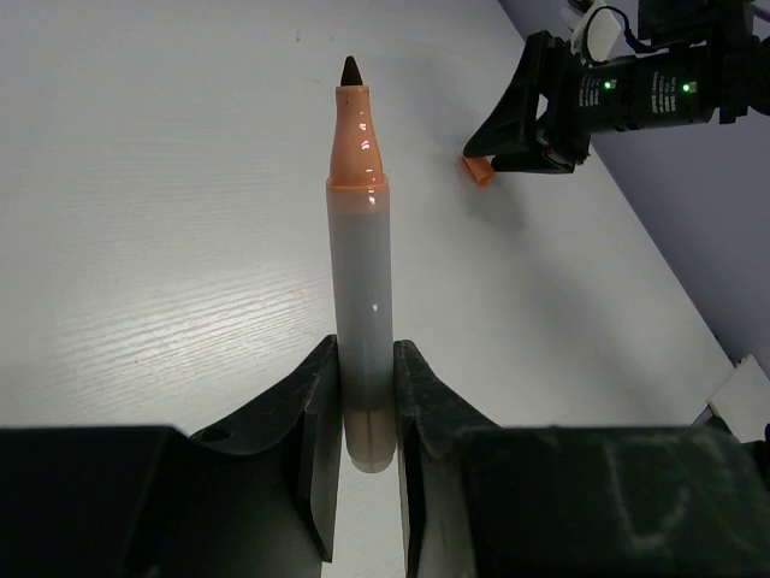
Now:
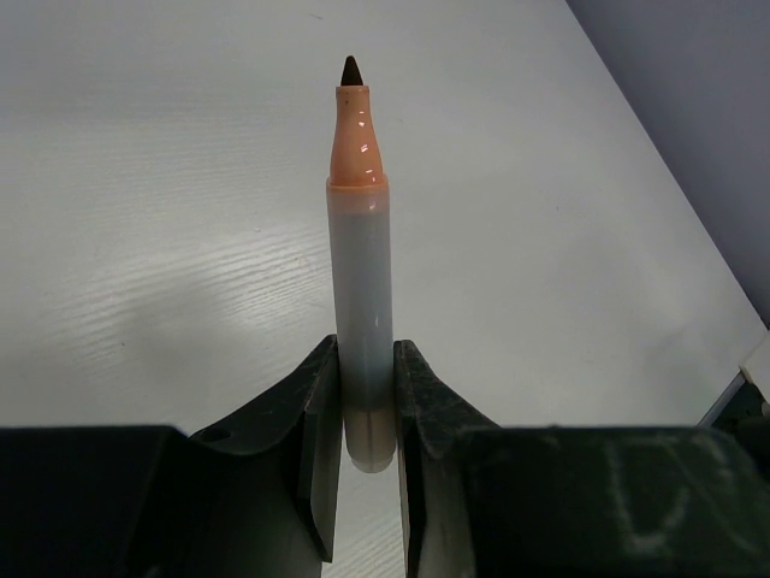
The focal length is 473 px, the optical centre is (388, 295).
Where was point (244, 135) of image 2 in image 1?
[249, 182]
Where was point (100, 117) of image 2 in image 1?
[124, 165]
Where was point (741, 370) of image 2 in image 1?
[709, 404]
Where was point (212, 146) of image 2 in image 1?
[220, 191]
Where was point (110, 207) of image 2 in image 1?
[129, 242]
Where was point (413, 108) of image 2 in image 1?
[399, 160]
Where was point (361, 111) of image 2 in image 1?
moved
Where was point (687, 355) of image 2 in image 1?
[656, 389]
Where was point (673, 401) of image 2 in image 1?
hidden
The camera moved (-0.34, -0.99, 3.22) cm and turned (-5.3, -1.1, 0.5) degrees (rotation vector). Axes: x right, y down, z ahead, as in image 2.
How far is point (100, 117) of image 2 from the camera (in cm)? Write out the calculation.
Match in image 1: (124, 165)
Lens distortion: small
Corrected for the turn = (124, 165) rotated by (5.3, 1.1, -0.5) degrees = (127, 121)
Parallax in x = 127 - 100 = 27 px
Pixels from centre = 127 - 388 = -261 px
Depth = (focal length * move right - pixels from centre * move ahead) / parallax = (473 * (-0.34) - (-261) * 3.22) / 27 = (-160.82 - (-840.42)) / 27 = 679.6 / 27 = 25.2 cm
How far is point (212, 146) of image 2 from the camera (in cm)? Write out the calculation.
Match in image 1: (220, 191)
Lens distortion: small
Corrected for the turn = (220, 191) rotated by (5.3, 1.1, -0.5) degrees = (225, 146)
Parallax in x = 225 - 212 = 13 px
Pixels from centre = 225 - 388 = -163 px
Depth = (focal length * move right - pixels from centre * move ahead) / parallax = (473 * (-0.34) - (-163) * 3.22) / 13 = (-160.82 - (-524.86)) / 13 = 364.04 / 13 = 28.0 cm
